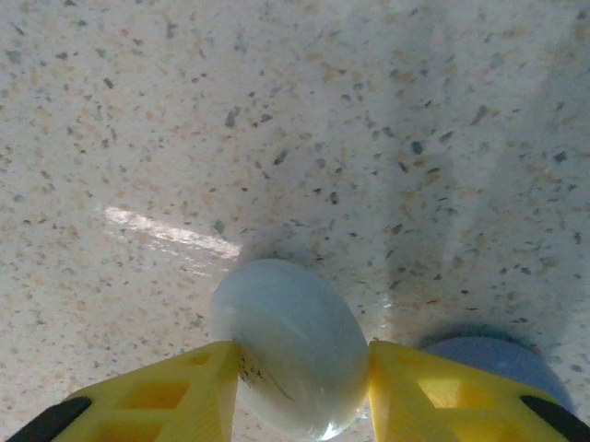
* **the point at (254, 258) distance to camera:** 0.109 m
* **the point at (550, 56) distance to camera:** 0.077 m
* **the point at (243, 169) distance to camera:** 0.099 m
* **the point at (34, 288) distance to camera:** 0.129 m
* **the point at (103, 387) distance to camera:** 0.067 m
